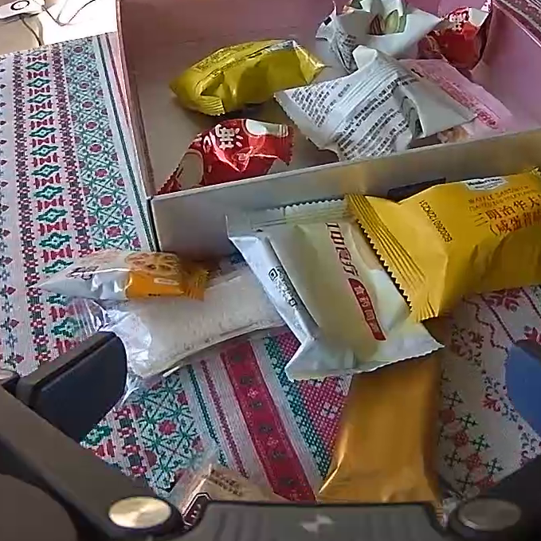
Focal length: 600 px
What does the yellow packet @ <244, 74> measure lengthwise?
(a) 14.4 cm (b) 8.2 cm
(b) 8.2 cm
